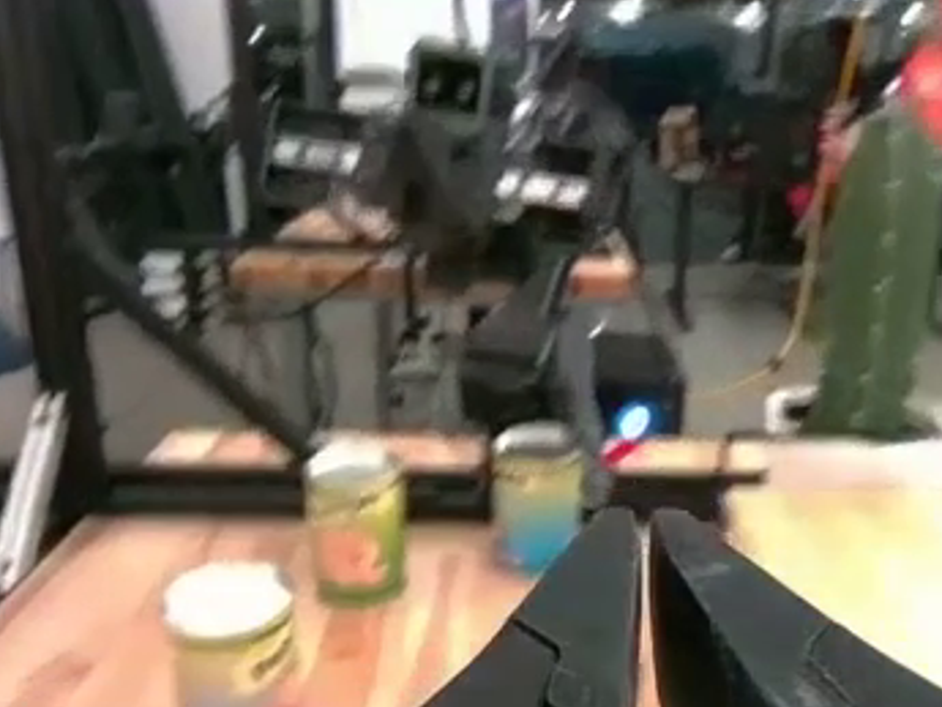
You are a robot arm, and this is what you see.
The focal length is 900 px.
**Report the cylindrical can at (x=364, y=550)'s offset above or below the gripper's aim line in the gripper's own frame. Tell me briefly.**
It's 20.6 centimeters down.

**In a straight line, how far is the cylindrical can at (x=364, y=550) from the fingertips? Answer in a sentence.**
The distance from the fingertips to the cylindrical can at (x=364, y=550) is 44.4 centimeters.

